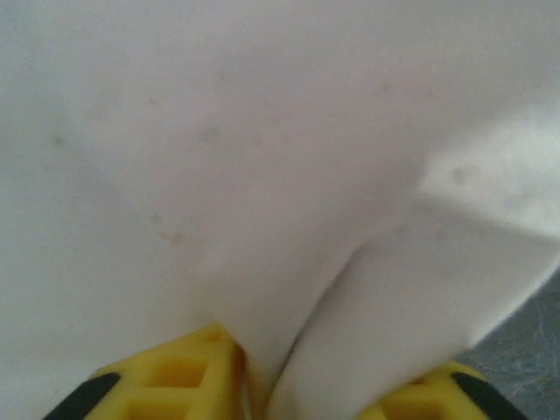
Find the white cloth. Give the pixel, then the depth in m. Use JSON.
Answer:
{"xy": [263, 175], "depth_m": 0.118}

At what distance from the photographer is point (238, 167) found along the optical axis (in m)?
0.12

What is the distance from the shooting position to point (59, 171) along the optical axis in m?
0.11

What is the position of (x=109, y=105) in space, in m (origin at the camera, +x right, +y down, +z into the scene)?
(-0.057, -0.034, 0.112)

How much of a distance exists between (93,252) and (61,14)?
2.94 inches

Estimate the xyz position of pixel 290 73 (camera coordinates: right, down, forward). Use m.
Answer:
(0.003, -0.046, 0.117)

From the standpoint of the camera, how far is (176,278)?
11.9cm

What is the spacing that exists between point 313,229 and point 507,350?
96 mm

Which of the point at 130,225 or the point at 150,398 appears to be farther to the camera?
the point at 130,225

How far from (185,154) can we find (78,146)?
0.113 feet

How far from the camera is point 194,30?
0.11 metres

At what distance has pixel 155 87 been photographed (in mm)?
113

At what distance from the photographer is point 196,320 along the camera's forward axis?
0.12 metres

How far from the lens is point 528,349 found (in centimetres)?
13.7

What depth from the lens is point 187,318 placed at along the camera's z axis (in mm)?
120

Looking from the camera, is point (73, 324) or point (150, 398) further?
point (73, 324)

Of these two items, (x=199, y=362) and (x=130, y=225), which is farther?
(x=130, y=225)

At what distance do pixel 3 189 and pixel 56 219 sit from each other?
17mm
